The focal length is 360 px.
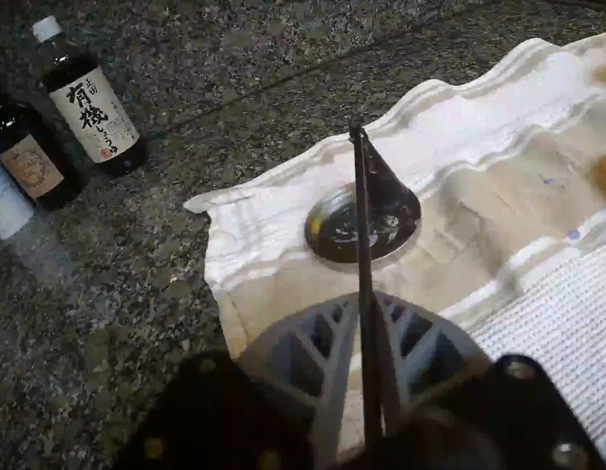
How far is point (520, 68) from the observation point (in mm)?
329

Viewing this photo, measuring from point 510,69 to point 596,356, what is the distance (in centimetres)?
32.3

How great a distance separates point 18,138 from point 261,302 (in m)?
0.389

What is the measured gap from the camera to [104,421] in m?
0.212

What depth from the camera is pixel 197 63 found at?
493mm

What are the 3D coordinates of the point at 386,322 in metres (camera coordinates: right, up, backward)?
(0.022, -0.025, -0.097)

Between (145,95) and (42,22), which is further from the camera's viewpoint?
(145,95)

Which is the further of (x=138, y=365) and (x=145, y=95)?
(x=145, y=95)

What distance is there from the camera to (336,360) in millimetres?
88

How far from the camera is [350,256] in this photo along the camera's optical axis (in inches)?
8.91

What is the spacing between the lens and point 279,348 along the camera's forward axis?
0.304 ft

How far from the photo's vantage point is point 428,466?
53 mm

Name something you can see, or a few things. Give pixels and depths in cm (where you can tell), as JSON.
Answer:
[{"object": "lid", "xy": [328, 225], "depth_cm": 25.6}, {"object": "snuffer", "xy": [384, 185]}]

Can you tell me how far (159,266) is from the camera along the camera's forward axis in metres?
0.302

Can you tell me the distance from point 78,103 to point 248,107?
212 millimetres

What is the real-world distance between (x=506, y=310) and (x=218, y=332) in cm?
16.9

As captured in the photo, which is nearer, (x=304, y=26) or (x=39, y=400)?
(x=39, y=400)

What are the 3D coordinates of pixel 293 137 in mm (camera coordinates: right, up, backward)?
(-13, 106, -392)
